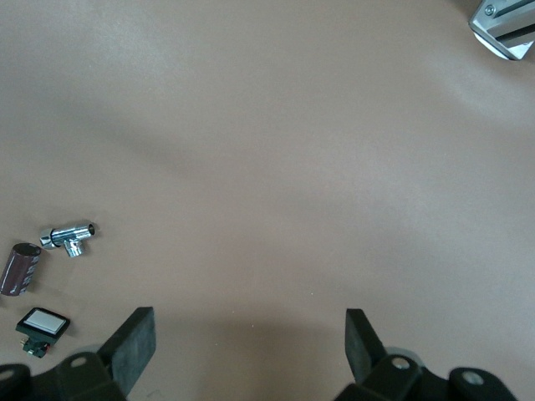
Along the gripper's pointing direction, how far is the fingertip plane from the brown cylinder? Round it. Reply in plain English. Along the tool axis, the brown cylinder sits beyond the tool tip by 9 inches.
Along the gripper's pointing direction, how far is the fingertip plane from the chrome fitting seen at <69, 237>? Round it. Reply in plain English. Along the tool axis, the chrome fitting seen at <69, 237> sits beyond the tool tip by 9 inches.
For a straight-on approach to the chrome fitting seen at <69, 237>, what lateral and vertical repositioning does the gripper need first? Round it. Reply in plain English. The lateral and vertical move bringing the gripper in line with the chrome fitting seen at <69, 237> is 9 inches left and 0 inches up.
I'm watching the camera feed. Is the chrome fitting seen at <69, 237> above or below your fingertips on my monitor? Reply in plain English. In the picture, the chrome fitting seen at <69, 237> is above the fingertips.
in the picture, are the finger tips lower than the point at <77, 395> No.
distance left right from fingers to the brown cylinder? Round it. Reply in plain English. Centering the tool tip on the brown cylinder calls for a sideways translation of 12 inches left.
